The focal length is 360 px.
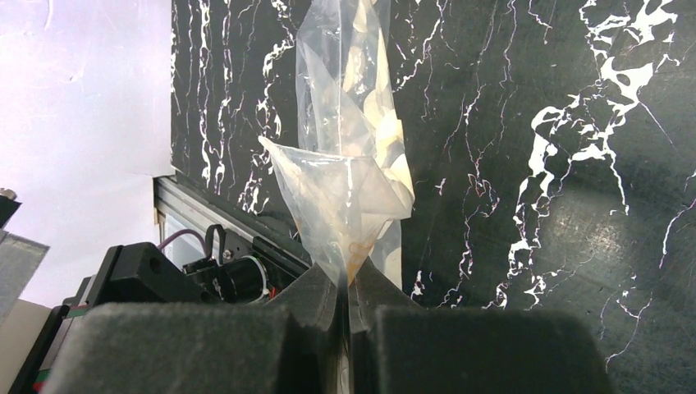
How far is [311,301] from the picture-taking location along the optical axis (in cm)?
8.2

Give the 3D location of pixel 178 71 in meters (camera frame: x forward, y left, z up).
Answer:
(0.572, 0.275, 0.209)

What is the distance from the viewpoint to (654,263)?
0.23 metres

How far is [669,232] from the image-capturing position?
22.5cm

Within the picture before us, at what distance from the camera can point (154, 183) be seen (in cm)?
69.8

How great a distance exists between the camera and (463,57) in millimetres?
289

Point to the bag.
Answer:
[349,189]

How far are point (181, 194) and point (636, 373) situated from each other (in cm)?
65.1

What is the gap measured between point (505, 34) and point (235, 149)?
0.37 meters

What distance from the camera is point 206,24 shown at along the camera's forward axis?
0.50m

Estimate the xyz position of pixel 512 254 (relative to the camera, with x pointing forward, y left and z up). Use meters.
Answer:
(0.289, -0.134, -0.044)

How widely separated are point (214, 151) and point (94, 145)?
21.1 cm

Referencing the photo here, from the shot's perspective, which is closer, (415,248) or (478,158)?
(478,158)

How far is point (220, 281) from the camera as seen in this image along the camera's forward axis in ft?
1.45

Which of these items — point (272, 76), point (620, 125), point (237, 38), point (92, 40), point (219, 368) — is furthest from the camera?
point (92, 40)

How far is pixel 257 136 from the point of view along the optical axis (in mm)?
472

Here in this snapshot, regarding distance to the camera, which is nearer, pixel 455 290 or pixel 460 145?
pixel 460 145

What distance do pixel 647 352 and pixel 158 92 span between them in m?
0.71
